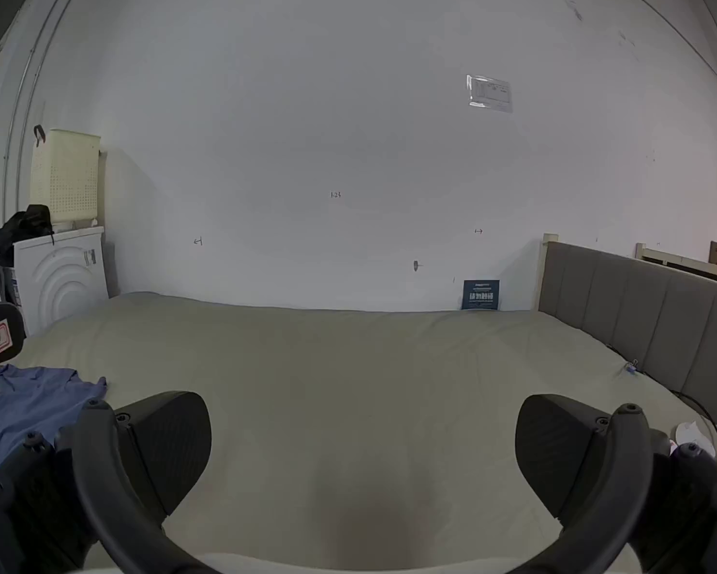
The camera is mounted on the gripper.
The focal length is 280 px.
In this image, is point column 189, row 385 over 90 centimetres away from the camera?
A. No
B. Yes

A

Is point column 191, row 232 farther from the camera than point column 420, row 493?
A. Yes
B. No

A

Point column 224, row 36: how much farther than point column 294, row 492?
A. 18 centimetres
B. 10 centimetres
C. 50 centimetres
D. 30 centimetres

C

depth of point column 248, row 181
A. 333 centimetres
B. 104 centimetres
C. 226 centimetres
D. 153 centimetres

B

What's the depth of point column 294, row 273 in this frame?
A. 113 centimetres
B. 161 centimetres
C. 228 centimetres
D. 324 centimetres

A

